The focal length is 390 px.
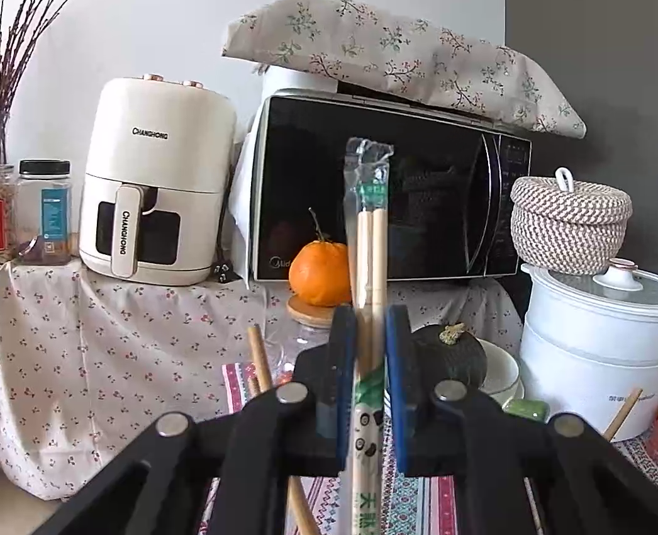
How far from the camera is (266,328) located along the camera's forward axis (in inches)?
21.90

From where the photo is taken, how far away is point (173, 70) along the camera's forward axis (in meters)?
0.658

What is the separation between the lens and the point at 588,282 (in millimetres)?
375

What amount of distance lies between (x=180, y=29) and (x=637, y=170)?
92.8 centimetres

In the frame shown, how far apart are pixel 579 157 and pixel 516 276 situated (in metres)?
0.283

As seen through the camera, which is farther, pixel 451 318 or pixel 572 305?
pixel 451 318

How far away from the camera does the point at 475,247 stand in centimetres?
59.1

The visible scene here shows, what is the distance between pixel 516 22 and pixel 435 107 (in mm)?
554

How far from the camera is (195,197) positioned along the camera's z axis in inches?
20.37

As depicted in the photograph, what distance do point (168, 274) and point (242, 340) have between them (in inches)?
5.65

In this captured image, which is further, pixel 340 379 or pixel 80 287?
pixel 80 287

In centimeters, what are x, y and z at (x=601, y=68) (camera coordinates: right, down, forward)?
(53.4, -38.0, 54.8)

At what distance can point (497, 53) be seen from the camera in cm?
49.3

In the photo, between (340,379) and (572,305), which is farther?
(572,305)

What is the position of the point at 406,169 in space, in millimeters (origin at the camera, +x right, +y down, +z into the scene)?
(107, -137, 522)

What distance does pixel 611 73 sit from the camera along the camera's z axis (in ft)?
1.725

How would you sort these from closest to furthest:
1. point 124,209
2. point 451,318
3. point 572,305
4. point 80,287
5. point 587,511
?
point 587,511 → point 572,305 → point 124,209 → point 80,287 → point 451,318

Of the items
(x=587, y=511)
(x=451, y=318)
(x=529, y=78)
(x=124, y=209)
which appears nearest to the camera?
(x=587, y=511)

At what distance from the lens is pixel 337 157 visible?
487mm

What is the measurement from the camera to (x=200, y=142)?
0.502 meters

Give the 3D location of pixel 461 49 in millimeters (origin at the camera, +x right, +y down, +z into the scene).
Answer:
(188, -313, 471)

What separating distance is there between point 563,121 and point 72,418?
911 mm

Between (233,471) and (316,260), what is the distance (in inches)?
13.51
